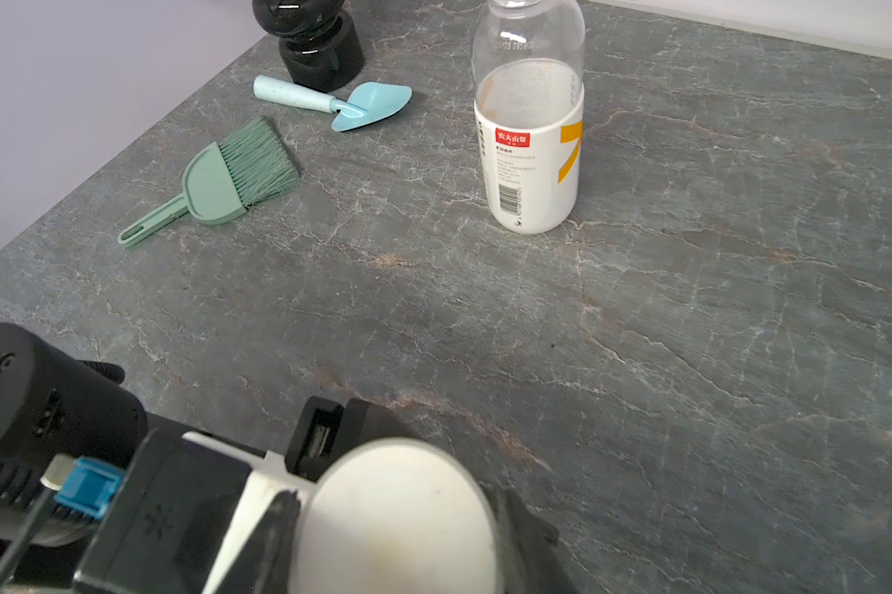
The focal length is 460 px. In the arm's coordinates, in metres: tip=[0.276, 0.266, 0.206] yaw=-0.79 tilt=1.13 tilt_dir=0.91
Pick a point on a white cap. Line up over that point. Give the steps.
White cap: at (396, 584)
Going straight down, the gripper lands at: (391, 522)
Gap right in the image ≈ 0.005 m
Gap up in the image ≈ -0.011 m
Image right, in the arm's axes = (cos(yaw), sin(yaw)) = (cos(-0.79), sin(-0.79)) = (0.704, -0.710)
Image up, in the arm's axes = (-sin(yaw), cos(yaw)) = (0.710, 0.704)
Move = gap right * image right + gap up * image up = 0.005 * (0.704, -0.710) + (-0.011) * (0.710, 0.704) = (-0.004, -0.011) m
Target = tip + move = (0.276, 0.266) + (-0.004, -0.011) = (0.272, 0.255) m
Length of the move = sqrt((-0.004)^2 + (-0.011)^2) = 0.012 m
Lined up already (within 0.02 m)? 0.012 < 0.02, so yes
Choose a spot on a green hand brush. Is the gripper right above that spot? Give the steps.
Green hand brush: at (244, 169)
Going straight down, the gripper lands at: (391, 522)
Gap right in the image ≈ -0.209 m
Gap up in the image ≈ 0.344 m
Image right, in the arm's axes = (cos(yaw), sin(yaw)) = (cos(-0.79), sin(-0.79)) = (0.704, -0.710)
Image up, in the arm's axes = (-sin(yaw), cos(yaw)) = (0.710, 0.704)
Move = gap right * image right + gap up * image up = -0.209 * (0.704, -0.710) + 0.344 * (0.710, 0.704) = (0.097, 0.391) m
Target = tip + move = (0.276, 0.266) + (0.097, 0.391) = (0.373, 0.657) m
Length of the move = sqrt(0.097^2 + 0.391^2) = 0.403 m
Lined up (within 0.02 m)? 0.403 >= 0.02, so no
